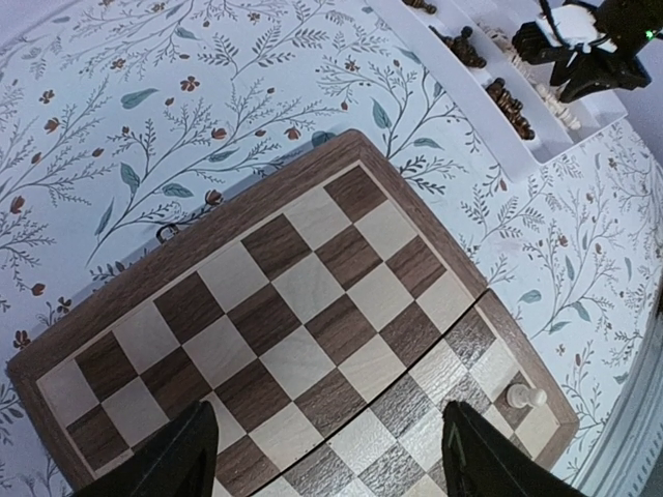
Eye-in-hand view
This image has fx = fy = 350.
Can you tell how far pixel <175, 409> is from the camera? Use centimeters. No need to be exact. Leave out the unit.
16
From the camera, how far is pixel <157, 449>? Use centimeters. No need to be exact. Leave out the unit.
6
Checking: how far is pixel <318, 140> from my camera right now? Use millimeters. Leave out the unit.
258
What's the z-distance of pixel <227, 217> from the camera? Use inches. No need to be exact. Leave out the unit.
8
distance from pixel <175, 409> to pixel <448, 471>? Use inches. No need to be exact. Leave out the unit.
6
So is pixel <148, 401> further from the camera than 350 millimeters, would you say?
no
